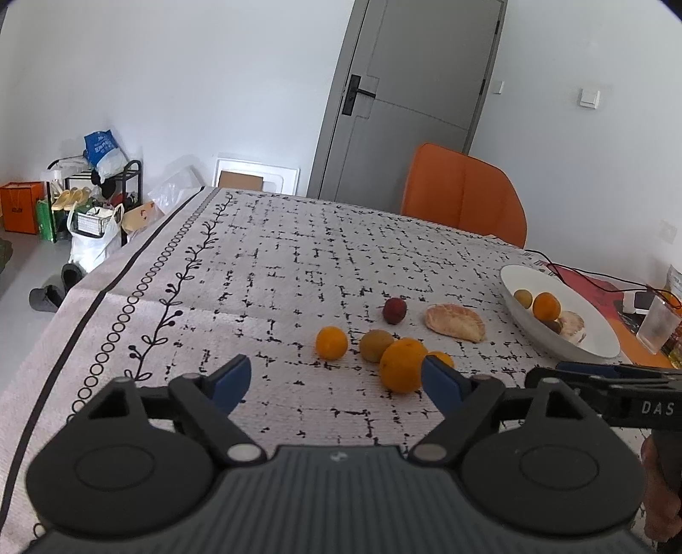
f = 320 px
I need the actual distance from the small orange fruit located at x=332, y=341 to the small dark brown round fruit located at x=394, y=312, not the on-screen one. Use centimeters. A rough figure will do. Just the number.
8
Tell me: the white plate located at x=600, y=347 or the small orange fruit located at x=332, y=341, which is nearer the camera?
small orange fruit
